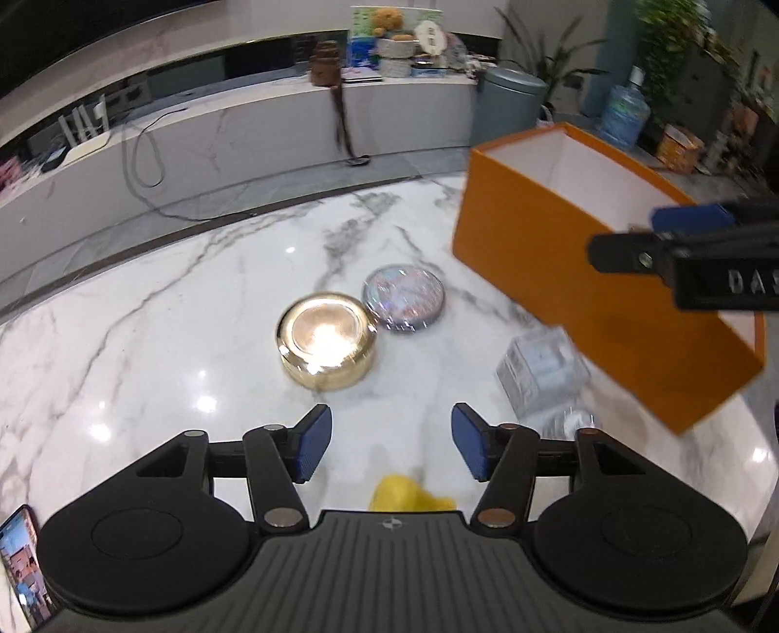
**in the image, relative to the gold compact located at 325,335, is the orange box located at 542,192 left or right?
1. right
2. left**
1

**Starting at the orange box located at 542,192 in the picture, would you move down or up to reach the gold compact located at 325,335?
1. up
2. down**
2

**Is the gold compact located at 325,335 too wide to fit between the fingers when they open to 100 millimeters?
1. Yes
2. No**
2

